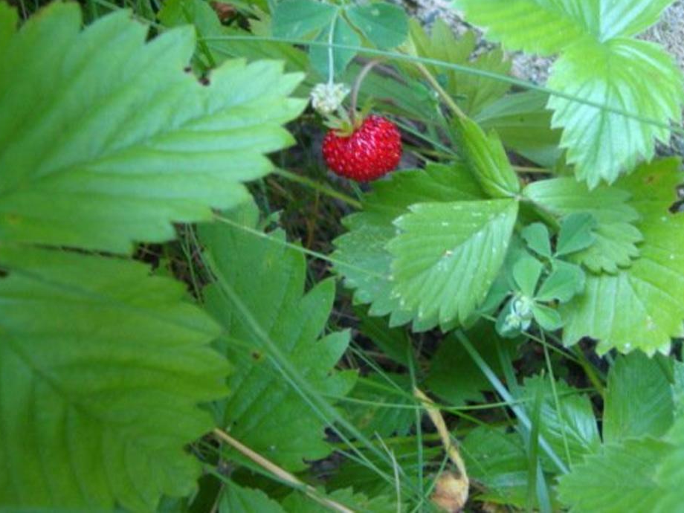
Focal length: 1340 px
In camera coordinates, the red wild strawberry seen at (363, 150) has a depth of 8.7 inches.
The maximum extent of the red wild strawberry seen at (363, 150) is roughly 0.5 inches.
